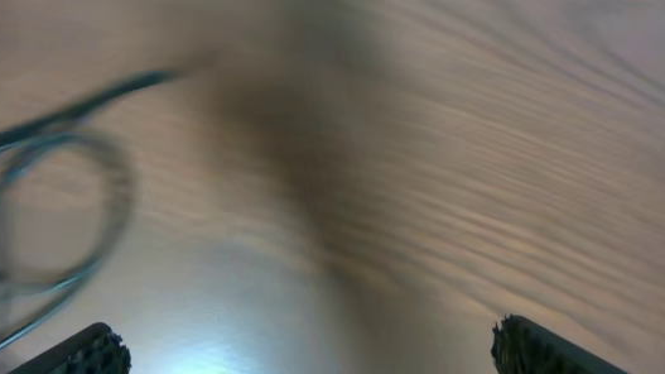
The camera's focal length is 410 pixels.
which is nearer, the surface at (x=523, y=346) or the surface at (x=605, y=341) The surface at (x=523, y=346), it seems.
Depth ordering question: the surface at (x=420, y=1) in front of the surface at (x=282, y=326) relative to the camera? no
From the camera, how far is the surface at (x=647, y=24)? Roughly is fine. The camera is 14 in from the surface at (x=647, y=24).
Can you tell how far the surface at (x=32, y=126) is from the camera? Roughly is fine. The depth is 10 in.
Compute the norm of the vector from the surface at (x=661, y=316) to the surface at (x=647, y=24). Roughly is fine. approx 9 in
